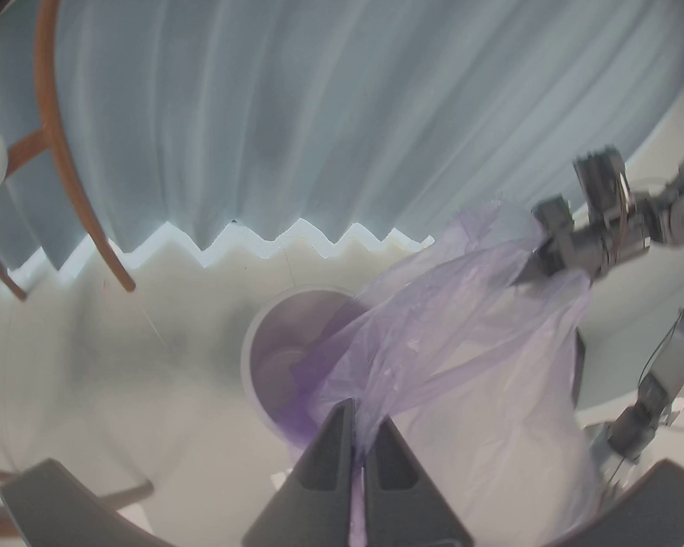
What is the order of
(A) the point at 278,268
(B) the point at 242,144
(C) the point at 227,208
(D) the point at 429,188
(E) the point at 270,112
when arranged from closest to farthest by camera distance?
(E) the point at 270,112
(B) the point at 242,144
(C) the point at 227,208
(A) the point at 278,268
(D) the point at 429,188

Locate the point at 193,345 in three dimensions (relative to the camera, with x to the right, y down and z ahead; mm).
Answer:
(-315, 147, 408)

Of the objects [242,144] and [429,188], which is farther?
[429,188]

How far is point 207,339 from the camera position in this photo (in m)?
0.428

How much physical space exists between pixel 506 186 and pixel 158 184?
115.7 centimetres

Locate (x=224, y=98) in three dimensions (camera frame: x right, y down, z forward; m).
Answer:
(-0.193, -0.289, 0.289)

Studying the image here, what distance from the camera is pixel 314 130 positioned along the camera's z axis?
0.393 meters

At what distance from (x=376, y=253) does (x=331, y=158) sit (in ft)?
1.254

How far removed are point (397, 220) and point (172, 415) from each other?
80.3 centimetres

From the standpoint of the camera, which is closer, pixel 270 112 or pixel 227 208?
pixel 270 112

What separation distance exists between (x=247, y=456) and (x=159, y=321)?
0.332 meters

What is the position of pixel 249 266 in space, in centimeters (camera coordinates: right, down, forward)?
(-24.5, -1.9, 57.3)

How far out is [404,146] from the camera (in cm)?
58.3

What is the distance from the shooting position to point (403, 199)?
68.8 centimetres

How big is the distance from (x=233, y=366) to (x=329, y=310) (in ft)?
0.825

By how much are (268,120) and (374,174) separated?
0.267 metres

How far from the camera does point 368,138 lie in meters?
0.474

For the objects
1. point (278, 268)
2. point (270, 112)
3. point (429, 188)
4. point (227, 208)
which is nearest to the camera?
point (270, 112)

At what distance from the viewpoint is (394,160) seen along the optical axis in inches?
24.40

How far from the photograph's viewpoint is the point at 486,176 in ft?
2.232

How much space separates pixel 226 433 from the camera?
13.28 inches

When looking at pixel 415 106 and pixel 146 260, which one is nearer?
pixel 415 106

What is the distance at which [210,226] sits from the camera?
1.594 feet
